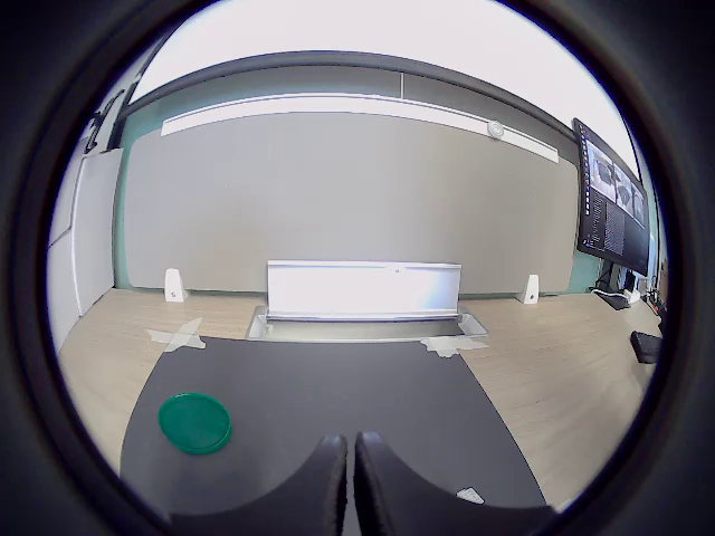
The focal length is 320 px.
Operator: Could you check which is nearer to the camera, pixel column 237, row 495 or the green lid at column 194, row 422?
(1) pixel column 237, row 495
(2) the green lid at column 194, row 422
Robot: 1
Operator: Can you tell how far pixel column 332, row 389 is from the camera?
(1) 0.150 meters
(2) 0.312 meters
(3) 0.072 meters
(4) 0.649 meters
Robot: 2
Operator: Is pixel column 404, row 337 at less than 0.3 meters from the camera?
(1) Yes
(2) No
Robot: 2
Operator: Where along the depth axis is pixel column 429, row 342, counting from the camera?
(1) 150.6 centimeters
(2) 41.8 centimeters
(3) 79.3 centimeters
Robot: 2
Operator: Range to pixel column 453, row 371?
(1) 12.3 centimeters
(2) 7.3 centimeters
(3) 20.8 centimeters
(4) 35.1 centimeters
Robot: 4
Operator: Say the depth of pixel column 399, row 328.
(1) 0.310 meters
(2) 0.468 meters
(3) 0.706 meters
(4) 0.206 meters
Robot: 2
